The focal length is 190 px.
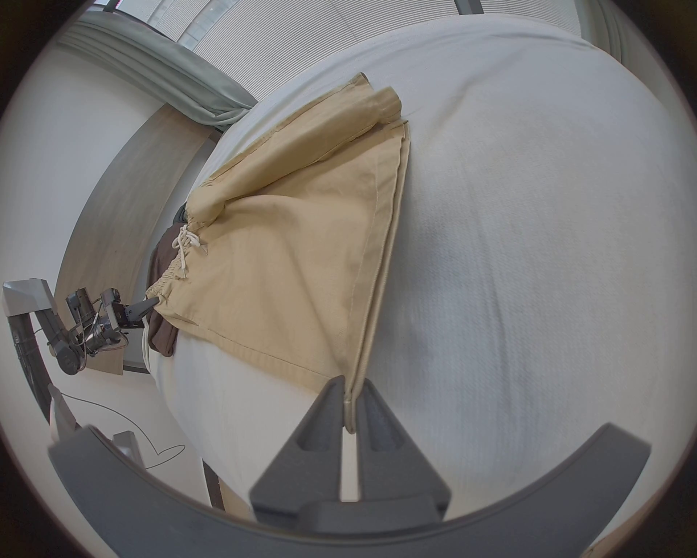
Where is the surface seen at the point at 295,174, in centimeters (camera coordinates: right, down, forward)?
(-6.0, -12.1, 19.4)

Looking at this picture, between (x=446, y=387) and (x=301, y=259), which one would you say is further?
(x=301, y=259)

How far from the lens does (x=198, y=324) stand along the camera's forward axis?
21.8 cm

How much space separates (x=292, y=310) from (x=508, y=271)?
0.150 metres

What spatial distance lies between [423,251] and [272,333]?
136 millimetres

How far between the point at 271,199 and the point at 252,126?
0.614 meters

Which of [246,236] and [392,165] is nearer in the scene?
[392,165]

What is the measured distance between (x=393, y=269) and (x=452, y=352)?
0.197ft

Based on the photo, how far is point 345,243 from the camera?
136 mm

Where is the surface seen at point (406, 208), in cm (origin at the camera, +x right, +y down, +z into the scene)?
(4.1, -5.0, 12.4)

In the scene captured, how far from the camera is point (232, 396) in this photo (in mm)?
163

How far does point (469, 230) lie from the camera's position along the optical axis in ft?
0.324

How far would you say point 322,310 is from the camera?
0.129 m

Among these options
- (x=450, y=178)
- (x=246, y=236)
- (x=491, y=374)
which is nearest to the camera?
(x=491, y=374)

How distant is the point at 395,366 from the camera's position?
0.100 metres

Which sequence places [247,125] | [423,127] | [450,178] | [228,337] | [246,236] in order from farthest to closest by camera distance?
[247,125], [246,236], [228,337], [423,127], [450,178]

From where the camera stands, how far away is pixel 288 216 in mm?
172

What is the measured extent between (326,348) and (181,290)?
1.003ft

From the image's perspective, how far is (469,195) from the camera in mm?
103

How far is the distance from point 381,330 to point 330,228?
0.086 meters

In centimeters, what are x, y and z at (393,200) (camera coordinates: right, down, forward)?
(3.2, -5.6, 12.4)

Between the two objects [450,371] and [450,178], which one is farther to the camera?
[450,178]

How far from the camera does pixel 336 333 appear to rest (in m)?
0.119
